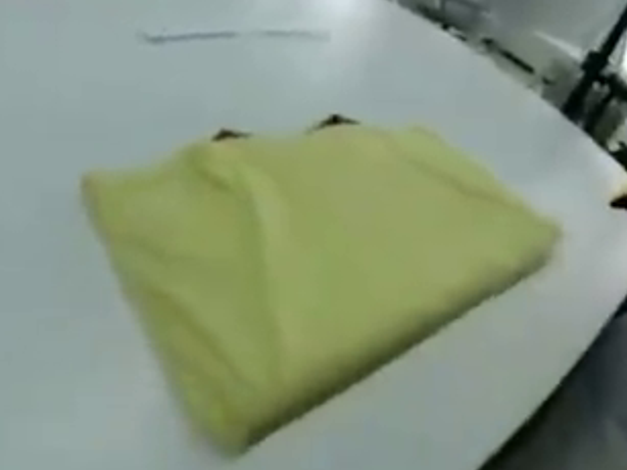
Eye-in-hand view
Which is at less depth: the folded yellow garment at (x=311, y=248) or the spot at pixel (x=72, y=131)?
the folded yellow garment at (x=311, y=248)

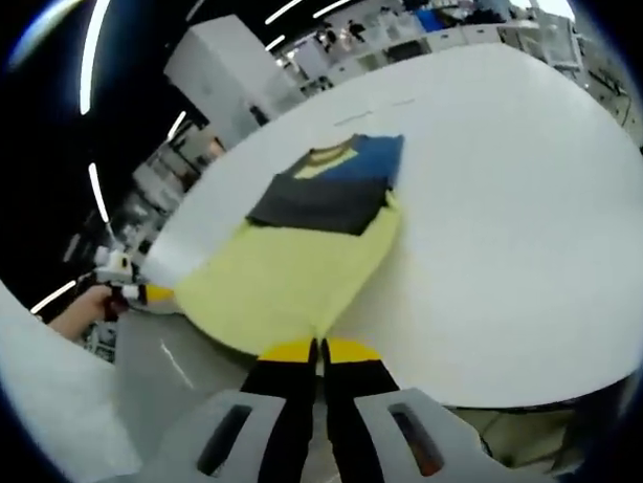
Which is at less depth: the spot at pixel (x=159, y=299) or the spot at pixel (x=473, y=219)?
the spot at pixel (x=473, y=219)

